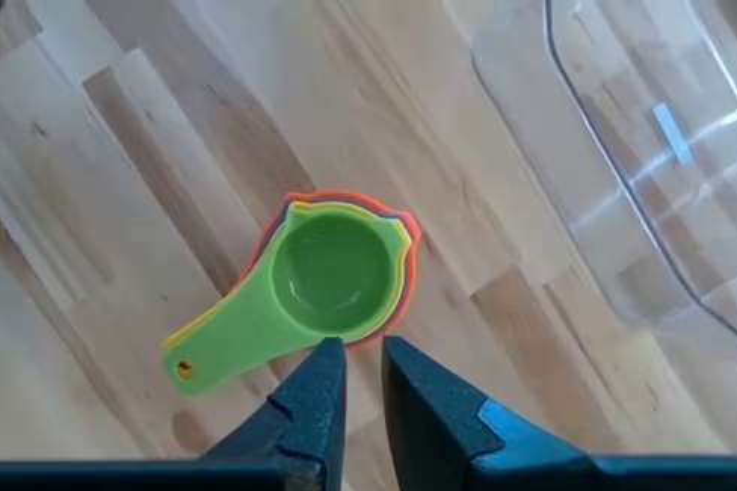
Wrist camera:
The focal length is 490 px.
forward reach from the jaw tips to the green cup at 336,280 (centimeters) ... 15.4
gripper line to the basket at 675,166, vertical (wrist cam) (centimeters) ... up: 0.8
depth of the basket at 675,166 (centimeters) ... 32.6
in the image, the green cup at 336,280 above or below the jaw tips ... above
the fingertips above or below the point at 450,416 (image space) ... above
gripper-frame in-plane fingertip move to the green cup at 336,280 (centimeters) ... left: 0.3, down: 4.2
